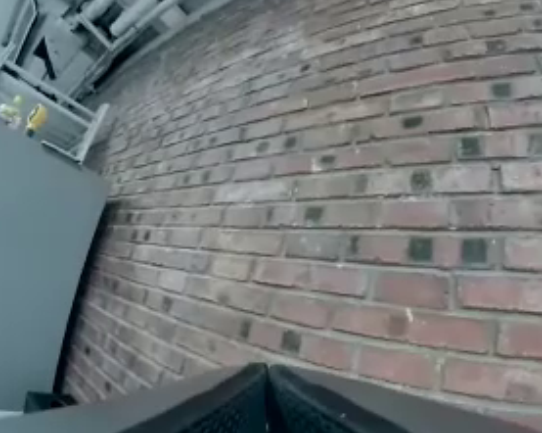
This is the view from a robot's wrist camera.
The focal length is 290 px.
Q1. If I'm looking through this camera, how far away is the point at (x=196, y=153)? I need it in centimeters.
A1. 87

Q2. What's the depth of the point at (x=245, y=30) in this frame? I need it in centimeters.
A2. 103

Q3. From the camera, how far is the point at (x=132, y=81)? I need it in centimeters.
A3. 165

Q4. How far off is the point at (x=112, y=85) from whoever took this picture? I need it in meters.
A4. 1.94

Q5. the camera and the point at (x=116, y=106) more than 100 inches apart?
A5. No

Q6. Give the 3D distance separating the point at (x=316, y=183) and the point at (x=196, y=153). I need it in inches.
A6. 18

